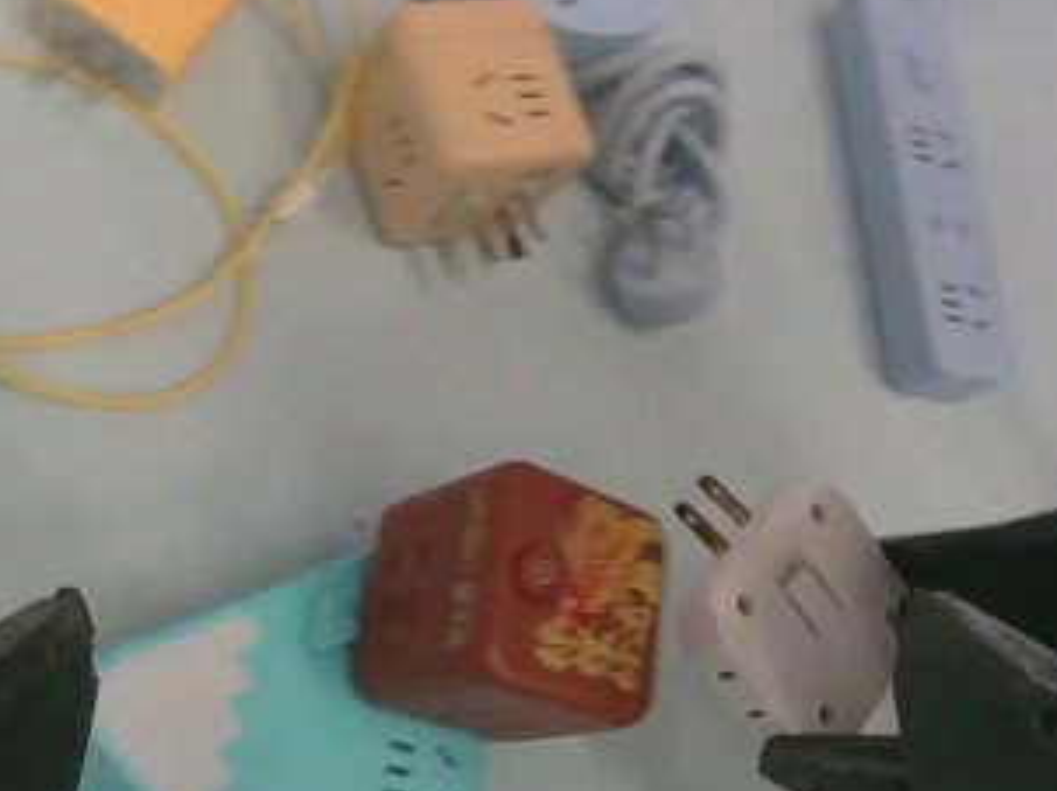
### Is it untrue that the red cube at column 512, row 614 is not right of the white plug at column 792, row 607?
No

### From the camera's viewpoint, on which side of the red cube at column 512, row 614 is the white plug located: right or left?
Right

